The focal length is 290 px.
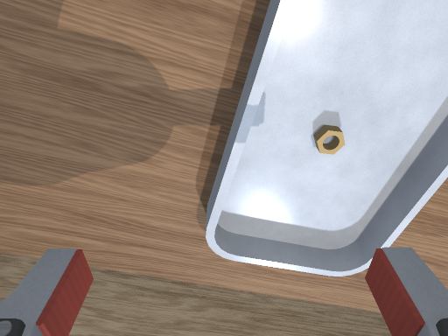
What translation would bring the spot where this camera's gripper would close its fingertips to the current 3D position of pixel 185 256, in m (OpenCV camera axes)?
(-0.041, 0.061, 0.206)

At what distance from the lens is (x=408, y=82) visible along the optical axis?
20.3 cm

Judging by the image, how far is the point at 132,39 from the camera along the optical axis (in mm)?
187

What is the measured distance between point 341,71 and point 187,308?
579 mm

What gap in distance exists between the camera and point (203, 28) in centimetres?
18.4

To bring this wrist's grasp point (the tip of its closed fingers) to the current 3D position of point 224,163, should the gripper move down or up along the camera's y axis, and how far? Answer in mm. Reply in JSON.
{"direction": "up", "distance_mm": 36}

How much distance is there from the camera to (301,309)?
2.291 feet

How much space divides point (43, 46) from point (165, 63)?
0.078m

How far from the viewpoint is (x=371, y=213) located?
27.1 centimetres

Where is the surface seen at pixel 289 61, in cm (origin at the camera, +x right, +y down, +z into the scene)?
(4.4, -7.1, 19.4)

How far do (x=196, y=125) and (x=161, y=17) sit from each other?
7.6cm

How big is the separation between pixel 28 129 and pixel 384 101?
0.872 feet

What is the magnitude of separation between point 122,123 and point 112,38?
6.0 centimetres

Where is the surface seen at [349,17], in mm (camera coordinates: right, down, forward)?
(78, -93, 180)

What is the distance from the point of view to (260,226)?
0.277 meters

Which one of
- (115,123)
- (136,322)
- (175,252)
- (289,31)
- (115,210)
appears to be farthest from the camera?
(136,322)

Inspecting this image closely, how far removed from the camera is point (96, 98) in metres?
0.208

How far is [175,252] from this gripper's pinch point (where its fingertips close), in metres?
0.216

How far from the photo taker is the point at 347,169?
24.3cm

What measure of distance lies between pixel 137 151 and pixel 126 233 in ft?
0.312

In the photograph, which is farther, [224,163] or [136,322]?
[136,322]

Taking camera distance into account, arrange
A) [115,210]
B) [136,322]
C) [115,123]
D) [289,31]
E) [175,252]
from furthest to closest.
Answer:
[136,322]
[175,252]
[115,210]
[115,123]
[289,31]

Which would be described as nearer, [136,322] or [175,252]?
[175,252]

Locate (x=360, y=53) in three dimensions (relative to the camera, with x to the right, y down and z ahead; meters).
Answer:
(0.090, -0.076, 0.192)

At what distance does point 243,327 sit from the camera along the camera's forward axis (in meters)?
0.619

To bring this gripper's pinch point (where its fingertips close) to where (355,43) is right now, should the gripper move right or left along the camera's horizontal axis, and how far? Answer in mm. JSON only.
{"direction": "right", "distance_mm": 84}
